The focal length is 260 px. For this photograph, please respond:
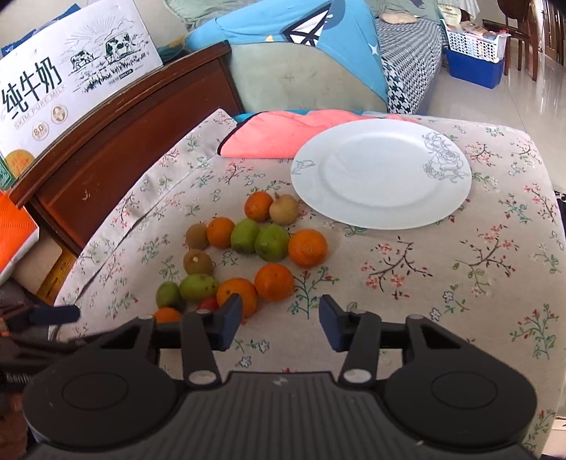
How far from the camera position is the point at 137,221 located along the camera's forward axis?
368 millimetres

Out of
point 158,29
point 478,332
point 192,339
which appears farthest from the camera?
point 158,29

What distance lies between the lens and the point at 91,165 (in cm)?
31.8

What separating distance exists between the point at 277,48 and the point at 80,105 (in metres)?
0.366

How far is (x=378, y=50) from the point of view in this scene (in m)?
0.339

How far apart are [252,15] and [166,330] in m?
0.530

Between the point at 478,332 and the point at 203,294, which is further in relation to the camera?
the point at 203,294

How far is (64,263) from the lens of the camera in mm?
416

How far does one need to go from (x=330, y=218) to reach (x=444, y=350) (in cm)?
19.5

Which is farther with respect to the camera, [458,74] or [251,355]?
[458,74]

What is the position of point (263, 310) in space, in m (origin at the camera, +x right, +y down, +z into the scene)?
(-0.013, 0.058, 0.207)

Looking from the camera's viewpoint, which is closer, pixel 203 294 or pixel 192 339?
pixel 192 339

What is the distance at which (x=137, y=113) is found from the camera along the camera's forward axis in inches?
13.97

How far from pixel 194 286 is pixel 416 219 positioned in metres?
0.201

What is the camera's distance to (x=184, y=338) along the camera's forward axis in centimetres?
7.4

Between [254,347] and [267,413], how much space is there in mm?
151

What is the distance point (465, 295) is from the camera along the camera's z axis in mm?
161

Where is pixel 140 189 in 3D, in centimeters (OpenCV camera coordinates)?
(-22.1, -7.7, 37.4)

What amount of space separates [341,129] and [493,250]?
0.807ft

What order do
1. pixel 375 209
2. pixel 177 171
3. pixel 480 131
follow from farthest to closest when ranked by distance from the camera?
pixel 177 171, pixel 480 131, pixel 375 209

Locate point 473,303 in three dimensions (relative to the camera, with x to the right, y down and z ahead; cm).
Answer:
(14.7, 5.0, 15.5)

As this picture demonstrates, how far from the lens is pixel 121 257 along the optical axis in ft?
1.048

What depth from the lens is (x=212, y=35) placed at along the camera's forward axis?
17.12 inches
